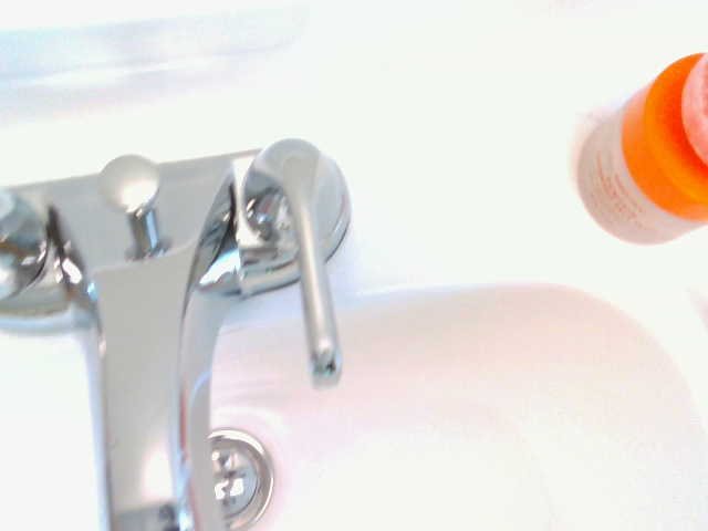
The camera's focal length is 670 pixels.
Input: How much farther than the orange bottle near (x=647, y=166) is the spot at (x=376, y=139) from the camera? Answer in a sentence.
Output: It's 41 mm farther away.
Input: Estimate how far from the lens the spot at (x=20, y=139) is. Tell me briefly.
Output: Looks like 260 mm.
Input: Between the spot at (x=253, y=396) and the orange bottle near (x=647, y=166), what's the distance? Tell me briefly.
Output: Close to 163 mm.
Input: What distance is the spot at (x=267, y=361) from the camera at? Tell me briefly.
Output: Looks like 253 mm.
